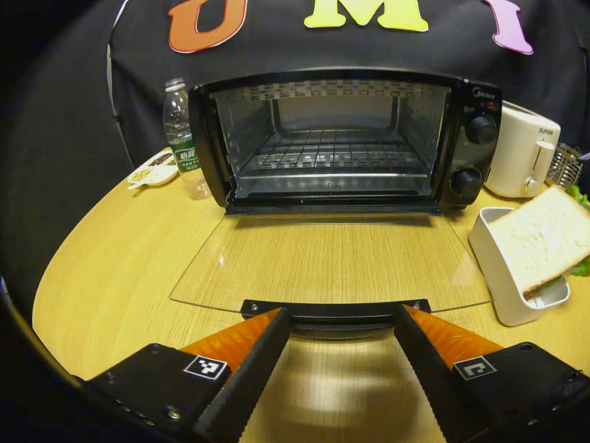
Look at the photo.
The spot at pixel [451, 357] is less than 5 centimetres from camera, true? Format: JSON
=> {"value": false}
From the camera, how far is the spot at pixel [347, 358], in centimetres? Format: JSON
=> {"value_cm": 15.1}
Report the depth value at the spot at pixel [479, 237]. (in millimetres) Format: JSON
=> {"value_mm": 186}
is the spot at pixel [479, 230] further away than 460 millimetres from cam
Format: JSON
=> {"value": false}
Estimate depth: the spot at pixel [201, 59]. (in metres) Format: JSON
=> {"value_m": 0.477}
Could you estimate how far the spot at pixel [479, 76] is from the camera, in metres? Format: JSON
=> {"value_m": 0.378}
